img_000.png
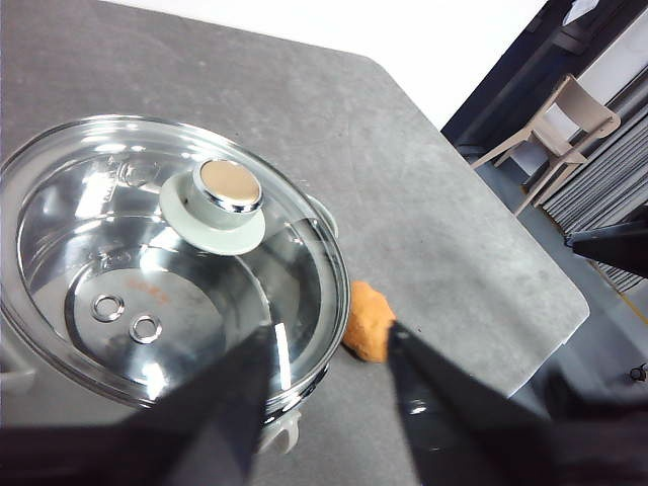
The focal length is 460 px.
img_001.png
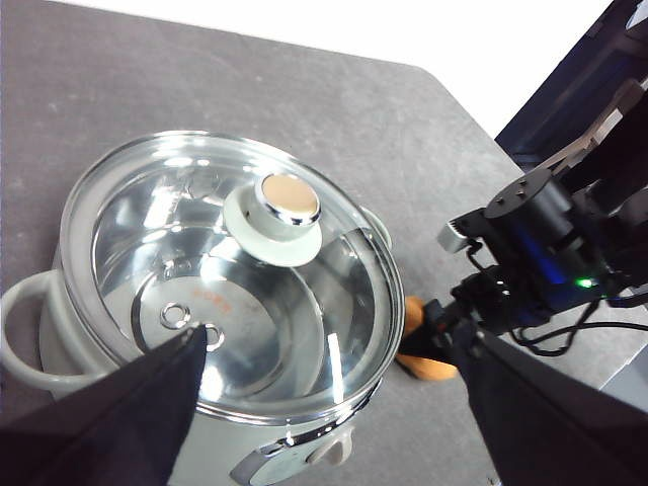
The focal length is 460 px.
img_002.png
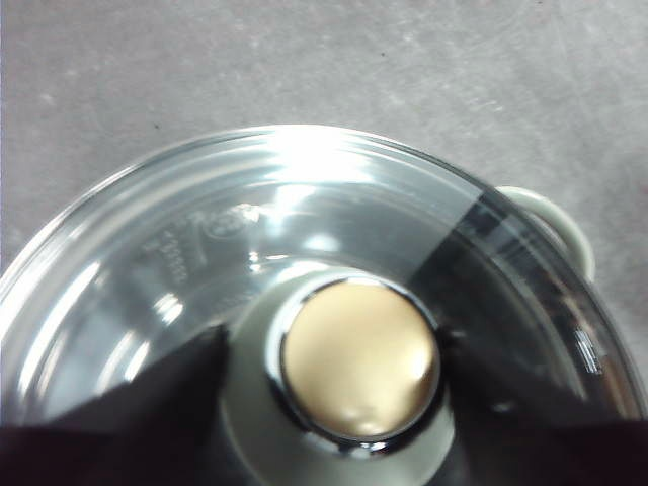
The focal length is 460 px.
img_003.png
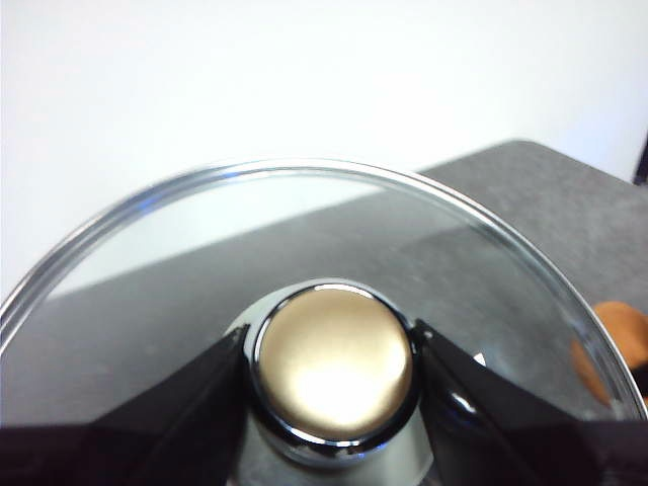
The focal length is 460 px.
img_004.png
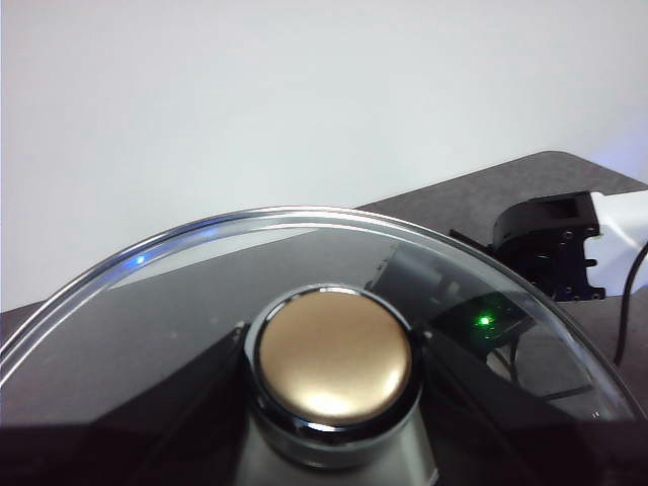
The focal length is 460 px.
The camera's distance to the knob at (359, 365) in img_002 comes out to 0.111 meters.
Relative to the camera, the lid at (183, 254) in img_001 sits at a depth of 0.400 meters.
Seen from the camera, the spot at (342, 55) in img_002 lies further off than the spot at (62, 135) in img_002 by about 0.090 meters.
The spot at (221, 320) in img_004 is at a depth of 0.192 meters.
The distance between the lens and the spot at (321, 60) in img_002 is 0.437 meters.
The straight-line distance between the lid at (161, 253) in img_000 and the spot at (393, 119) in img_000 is 0.719 meters.
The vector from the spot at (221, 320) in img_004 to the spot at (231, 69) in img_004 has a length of 0.647 meters.
